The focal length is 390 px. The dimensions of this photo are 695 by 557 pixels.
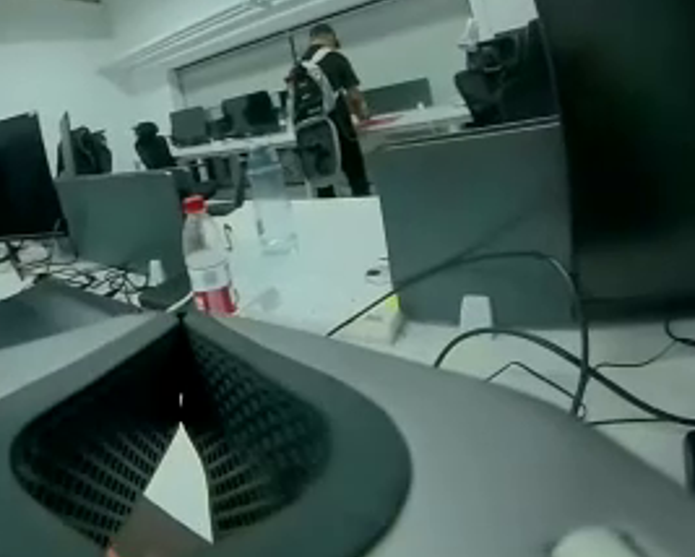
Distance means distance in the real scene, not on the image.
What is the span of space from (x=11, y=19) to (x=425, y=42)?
15.447ft

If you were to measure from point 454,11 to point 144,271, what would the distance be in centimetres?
337.1

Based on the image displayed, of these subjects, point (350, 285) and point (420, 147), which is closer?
point (420, 147)

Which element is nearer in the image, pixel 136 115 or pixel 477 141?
pixel 477 141

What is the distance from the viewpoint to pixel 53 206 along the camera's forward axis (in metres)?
0.819

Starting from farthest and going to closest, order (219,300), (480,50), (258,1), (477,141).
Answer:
1. (258,1)
2. (480,50)
3. (219,300)
4. (477,141)

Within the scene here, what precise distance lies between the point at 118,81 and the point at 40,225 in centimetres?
474.0

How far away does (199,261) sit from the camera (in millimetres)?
558

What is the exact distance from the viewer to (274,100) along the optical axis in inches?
154.75

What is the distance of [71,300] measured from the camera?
0.694 metres

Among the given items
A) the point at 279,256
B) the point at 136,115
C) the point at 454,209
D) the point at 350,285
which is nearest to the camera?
the point at 454,209

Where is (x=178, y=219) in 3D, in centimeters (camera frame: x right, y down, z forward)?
(-31.6, -9.9, 70.6)

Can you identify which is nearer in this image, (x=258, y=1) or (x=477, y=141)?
(x=477, y=141)

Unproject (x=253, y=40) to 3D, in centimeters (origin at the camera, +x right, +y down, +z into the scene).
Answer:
(-89.7, -260.9, 376.2)

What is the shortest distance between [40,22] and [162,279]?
194.20 inches

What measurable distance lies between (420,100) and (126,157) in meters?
3.784

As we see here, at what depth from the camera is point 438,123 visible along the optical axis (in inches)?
106.78

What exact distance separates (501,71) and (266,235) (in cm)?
204.1

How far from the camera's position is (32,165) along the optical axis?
2.514 ft

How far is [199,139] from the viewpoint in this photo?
13.628 feet

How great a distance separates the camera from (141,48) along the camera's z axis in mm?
3491

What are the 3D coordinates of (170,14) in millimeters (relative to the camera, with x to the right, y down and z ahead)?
(-1873, -2979, 3456)

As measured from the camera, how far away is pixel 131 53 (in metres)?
3.595
